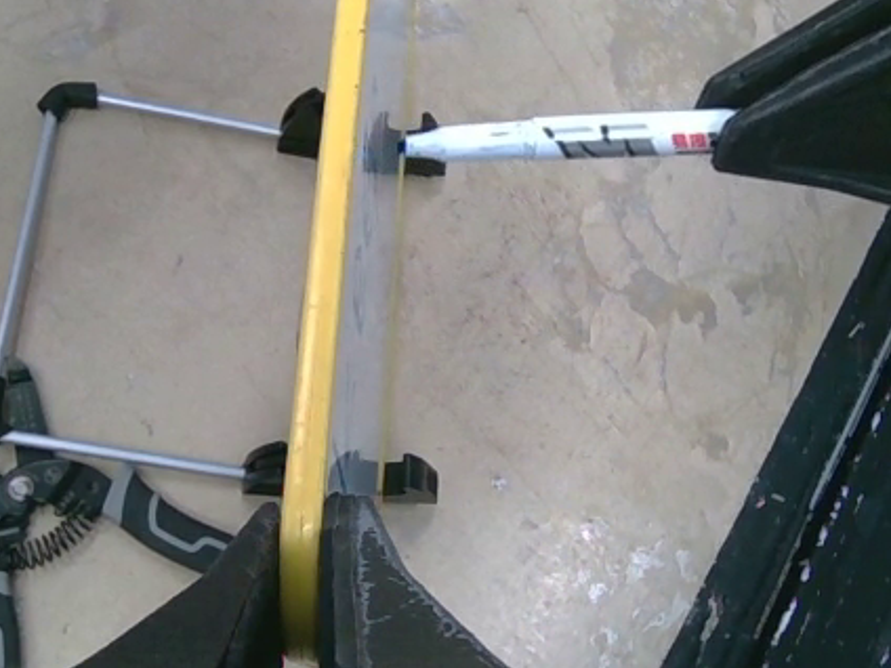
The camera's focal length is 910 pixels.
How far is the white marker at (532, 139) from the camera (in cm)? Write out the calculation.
Actual size: about 7.1 cm
Opposite edges: (404, 145), (719, 131)
Size in the image = sqrt((719 - 404)^2 + (145 - 131)^2) = 315 px
Depth = focal length * actual size / size in the image = 910 * 7.1 / 315 = 20.5 cm
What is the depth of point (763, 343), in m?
0.43
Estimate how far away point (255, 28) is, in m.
0.41
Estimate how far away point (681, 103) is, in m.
0.46
